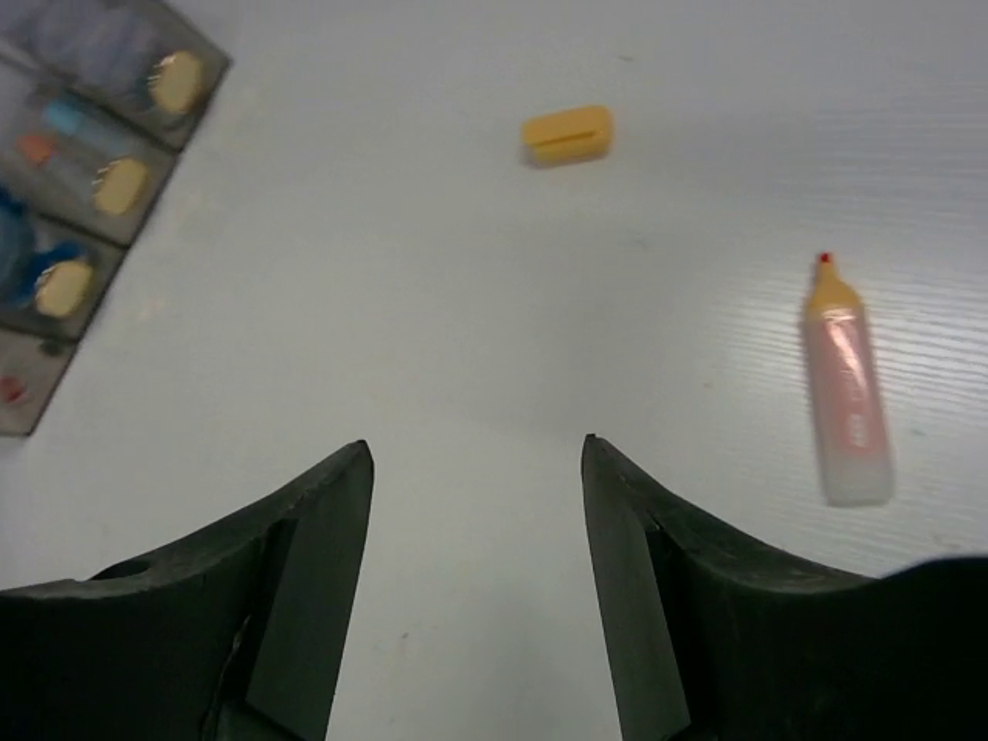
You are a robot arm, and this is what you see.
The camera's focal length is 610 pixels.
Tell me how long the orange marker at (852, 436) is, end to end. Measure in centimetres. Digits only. 10.4
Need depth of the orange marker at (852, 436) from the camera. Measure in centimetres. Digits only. 24.5
